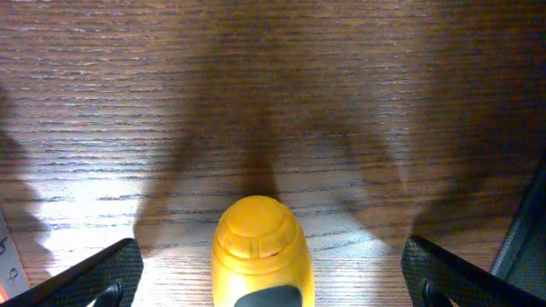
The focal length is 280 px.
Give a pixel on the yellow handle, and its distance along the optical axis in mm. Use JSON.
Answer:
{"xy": [258, 243], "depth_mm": 68}

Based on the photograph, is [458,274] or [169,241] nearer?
[458,274]

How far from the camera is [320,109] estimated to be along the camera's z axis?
0.269 ft

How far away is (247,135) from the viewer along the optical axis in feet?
0.28

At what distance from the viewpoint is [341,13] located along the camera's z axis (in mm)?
73

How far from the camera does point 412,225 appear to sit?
0.323 ft

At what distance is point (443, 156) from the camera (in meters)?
0.09

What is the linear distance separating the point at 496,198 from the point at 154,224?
0.389 feet

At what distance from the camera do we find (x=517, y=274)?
0.10 meters

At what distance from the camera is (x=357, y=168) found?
9.0 centimetres

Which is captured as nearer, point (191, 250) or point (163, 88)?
point (163, 88)

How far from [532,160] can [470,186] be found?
20mm

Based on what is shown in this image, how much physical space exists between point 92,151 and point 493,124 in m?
0.12

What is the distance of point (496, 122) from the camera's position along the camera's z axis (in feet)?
0.28

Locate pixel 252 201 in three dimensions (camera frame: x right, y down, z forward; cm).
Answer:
(-0.6, 1.3, 7.5)

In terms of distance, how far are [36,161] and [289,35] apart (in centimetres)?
8.7

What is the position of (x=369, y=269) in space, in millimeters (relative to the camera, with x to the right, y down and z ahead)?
(37, 44, 106)
